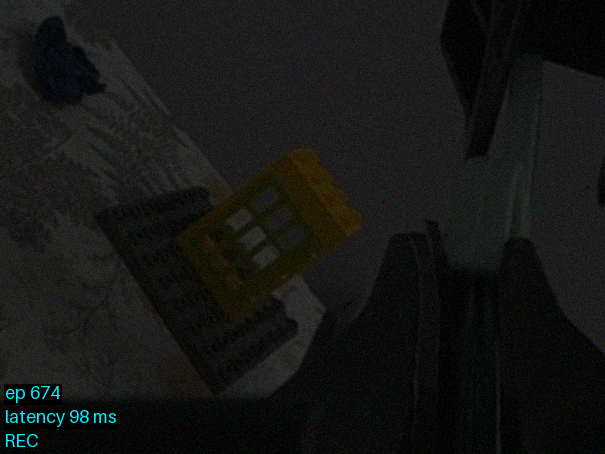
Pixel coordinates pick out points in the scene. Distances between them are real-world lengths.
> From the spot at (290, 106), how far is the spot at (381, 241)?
That's roughly 0.143 meters.
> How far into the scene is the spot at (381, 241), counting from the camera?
The depth is 0.853 meters.
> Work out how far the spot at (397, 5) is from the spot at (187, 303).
Close to 0.322 meters.
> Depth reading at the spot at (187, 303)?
Looks like 0.609 meters.
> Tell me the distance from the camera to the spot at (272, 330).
It's 0.677 meters away.
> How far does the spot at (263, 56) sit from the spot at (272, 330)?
That's roughly 0.256 meters.
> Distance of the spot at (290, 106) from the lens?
Its depth is about 0.829 meters.
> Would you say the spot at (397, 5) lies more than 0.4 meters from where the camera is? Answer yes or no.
Yes.
